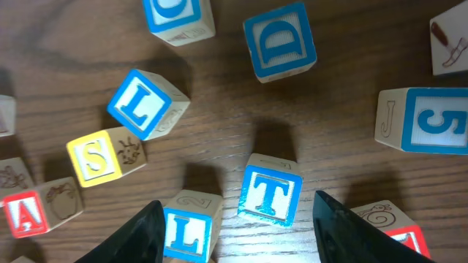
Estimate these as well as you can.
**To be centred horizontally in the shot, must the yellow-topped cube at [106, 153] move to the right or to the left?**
Right

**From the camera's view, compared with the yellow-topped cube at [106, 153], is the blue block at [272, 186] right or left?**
Right

